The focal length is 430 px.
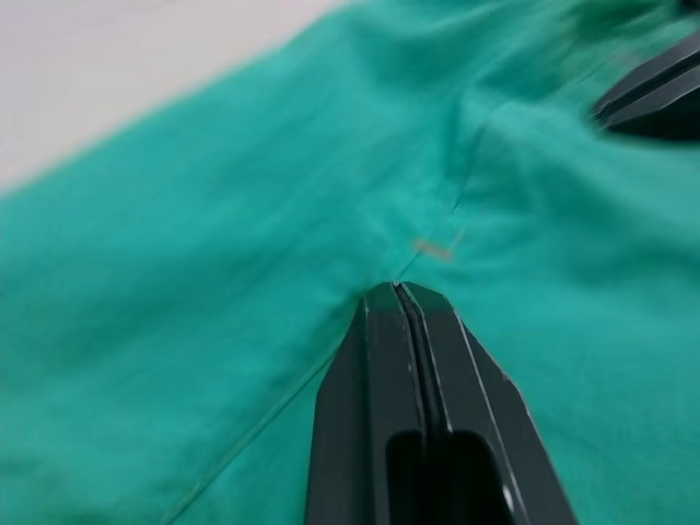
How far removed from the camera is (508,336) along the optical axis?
96mm

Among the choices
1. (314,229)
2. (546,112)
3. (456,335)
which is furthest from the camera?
(546,112)

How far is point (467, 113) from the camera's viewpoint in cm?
12.7

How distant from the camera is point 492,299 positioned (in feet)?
0.334

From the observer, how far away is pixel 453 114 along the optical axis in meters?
0.126

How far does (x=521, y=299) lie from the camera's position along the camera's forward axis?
0.333 ft

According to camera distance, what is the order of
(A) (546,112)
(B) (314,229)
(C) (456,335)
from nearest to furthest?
(C) (456,335), (B) (314,229), (A) (546,112)

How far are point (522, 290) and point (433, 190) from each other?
0.113 ft

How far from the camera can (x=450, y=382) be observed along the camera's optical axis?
0.062m

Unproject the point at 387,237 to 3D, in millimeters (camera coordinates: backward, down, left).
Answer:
(-105, -6, -9)

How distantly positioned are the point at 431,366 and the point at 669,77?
0.152 metres

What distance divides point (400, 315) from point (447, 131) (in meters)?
0.071

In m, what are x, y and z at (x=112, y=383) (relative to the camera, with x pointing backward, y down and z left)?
(-0.079, 0.023, 0.044)

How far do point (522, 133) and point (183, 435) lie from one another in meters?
0.116

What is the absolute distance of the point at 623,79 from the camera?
5.96 inches

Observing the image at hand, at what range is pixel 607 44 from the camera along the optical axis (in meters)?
0.162

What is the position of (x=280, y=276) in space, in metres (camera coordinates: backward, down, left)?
(-0.093, 0.003, 0.015)

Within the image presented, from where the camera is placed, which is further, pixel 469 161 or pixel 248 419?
pixel 469 161

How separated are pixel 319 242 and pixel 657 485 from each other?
7.9cm

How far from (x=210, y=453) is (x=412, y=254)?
6.1cm

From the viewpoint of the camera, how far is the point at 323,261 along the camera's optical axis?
0.317 ft

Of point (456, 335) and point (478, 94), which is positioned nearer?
point (456, 335)

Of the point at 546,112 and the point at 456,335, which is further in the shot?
the point at 546,112
